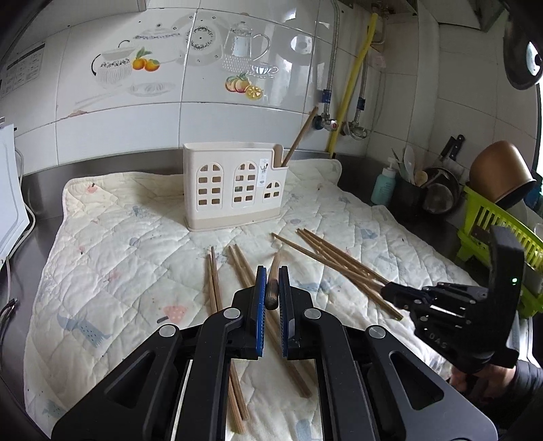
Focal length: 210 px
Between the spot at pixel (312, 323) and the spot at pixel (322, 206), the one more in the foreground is the spot at pixel (312, 323).
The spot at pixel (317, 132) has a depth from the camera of 594 millimetres.
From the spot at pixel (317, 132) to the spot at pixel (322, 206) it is 246 millimetres.
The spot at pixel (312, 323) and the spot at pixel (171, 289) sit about 216 millimetres from each other.
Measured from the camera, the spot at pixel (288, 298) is 89 millimetres away.
